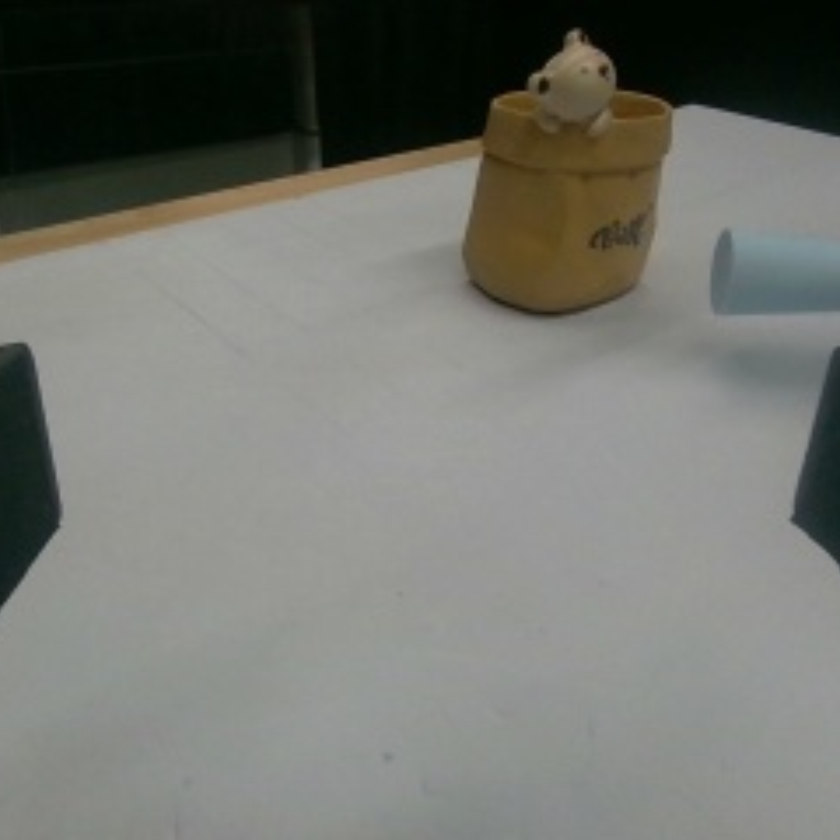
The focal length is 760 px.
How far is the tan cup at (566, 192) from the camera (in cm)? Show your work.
Physical size ≈ 7.2 cm
Edge pixels: (544, 310), (579, 128)
Apparent size = √((579 - 544)² + (310 - 128)²) = 185 px
Depth = focal length × physical size / apparent size = 760 × 7.2 / 185 = 29.6 cm
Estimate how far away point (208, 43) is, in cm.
164.8
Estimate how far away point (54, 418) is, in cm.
25.8
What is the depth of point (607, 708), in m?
0.164
